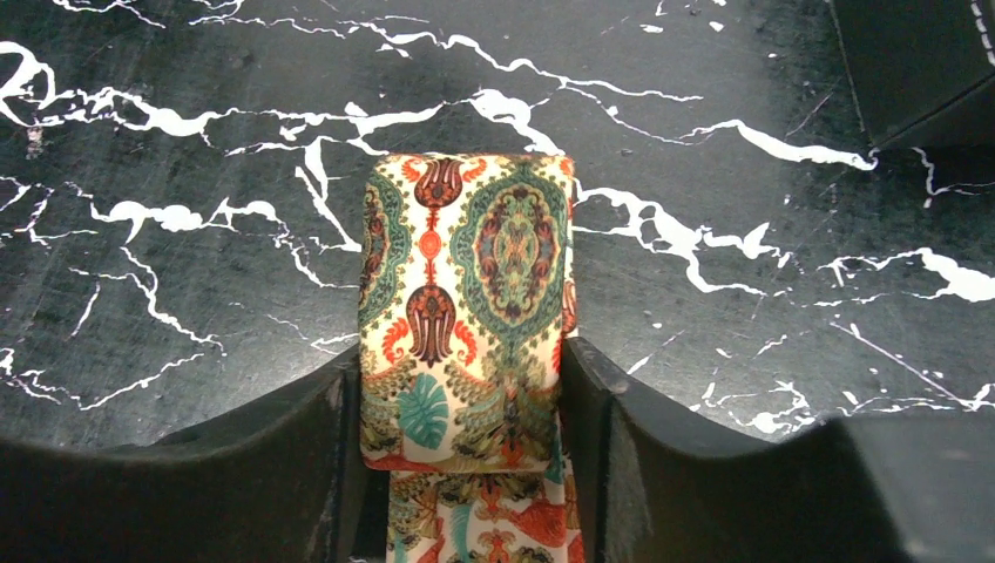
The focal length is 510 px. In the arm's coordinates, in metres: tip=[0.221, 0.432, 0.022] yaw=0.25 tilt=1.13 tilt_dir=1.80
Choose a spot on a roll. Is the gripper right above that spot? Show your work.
Roll: pixel (469, 310)
Going straight down, the gripper lands at: (471, 346)
Gap right in the image ~ 0.000 m
Gap up in the image ~ 0.004 m
Image right, in the arm's axes = (cos(yaw), sin(yaw)) = (cos(0.25), sin(0.25)) = (0.969, 0.247)
Image up, in the arm's axes = (-sin(yaw), cos(yaw)) = (-0.247, 0.969)
Move = gap right * image right + gap up * image up = 0.000 * (0.969, 0.247) + 0.004 * (-0.247, 0.969) = (-0.001, 0.004) m
New position = tip + move = (0.221, 0.432) + (-0.001, 0.004) = (0.220, 0.436) m
Length of the move = sqrt((-0.001)**2 + 0.004**2) = 0.004 m
Lined up (within 0.02 m)? 0.004 < 0.02, so yes
